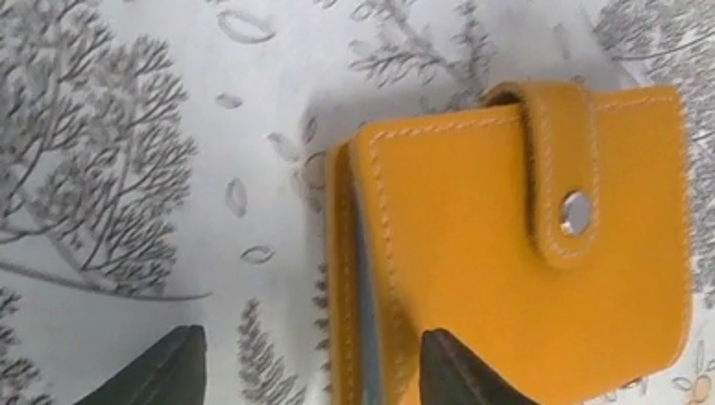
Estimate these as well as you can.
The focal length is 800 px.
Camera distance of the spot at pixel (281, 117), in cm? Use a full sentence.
Seen from the camera, the spot at pixel (281, 117) lies at a depth of 15.6 centimetres.
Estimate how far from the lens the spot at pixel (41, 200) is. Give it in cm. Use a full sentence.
Measured from the camera, the spot at pixel (41, 200) is 13.1 centimetres away.
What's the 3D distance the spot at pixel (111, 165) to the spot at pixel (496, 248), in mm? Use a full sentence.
The spot at pixel (496, 248) lies at a distance from the spot at pixel (111, 165) of about 79 millimetres.
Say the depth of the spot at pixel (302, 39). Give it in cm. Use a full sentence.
From the viewpoint of this photo, the spot at pixel (302, 39) is 15.7 centimetres away.
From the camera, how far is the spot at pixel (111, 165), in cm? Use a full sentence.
From where the picture was taken, the spot at pixel (111, 165) is about 13.7 centimetres away.
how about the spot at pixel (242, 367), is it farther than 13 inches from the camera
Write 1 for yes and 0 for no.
0
